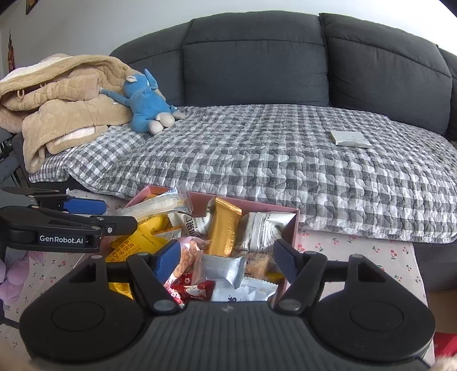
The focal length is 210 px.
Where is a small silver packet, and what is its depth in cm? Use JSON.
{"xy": [208, 267], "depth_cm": 19.0}
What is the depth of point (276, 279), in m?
0.201
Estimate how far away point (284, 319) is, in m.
0.049
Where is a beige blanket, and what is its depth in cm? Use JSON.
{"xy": [59, 89], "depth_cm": 58.0}
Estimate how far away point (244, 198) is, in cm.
32.1
